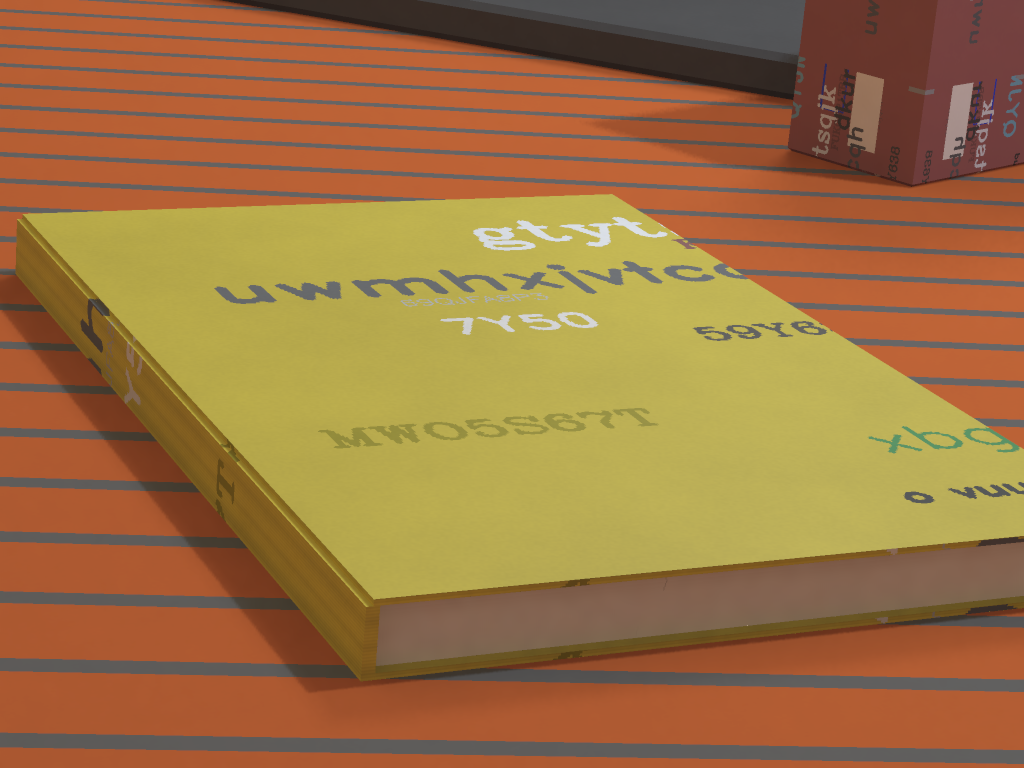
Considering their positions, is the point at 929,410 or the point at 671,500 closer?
the point at 671,500

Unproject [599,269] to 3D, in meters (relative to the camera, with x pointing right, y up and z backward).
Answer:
(0.016, 0.022, -0.513)

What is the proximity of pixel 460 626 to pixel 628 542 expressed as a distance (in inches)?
1.21

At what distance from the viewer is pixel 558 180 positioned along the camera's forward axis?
0.620 m

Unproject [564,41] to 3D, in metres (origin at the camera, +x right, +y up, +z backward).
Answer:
(0.014, 0.093, -0.739)

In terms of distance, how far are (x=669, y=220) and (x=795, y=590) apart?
216 millimetres

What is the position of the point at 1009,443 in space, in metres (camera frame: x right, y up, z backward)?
(0.080, -0.010, -0.439)

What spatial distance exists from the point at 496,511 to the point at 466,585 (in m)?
0.028

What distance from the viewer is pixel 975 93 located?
0.649 m

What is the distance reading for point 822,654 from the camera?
384 mm

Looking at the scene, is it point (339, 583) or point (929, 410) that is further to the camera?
point (929, 410)

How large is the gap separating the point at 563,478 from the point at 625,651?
0.038 meters

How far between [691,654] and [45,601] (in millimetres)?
90

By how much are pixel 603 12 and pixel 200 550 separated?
1.239 feet

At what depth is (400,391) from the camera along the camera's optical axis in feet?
1.436

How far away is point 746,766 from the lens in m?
0.349

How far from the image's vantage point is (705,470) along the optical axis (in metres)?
0.416

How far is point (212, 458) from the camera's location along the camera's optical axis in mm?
415

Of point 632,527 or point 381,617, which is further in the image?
point 632,527

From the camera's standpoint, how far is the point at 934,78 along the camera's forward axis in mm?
635

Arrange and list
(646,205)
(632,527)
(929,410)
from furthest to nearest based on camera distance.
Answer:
(646,205)
(929,410)
(632,527)

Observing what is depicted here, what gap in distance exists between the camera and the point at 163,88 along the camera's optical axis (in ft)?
2.202

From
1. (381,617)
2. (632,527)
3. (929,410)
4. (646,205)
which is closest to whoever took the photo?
(381,617)
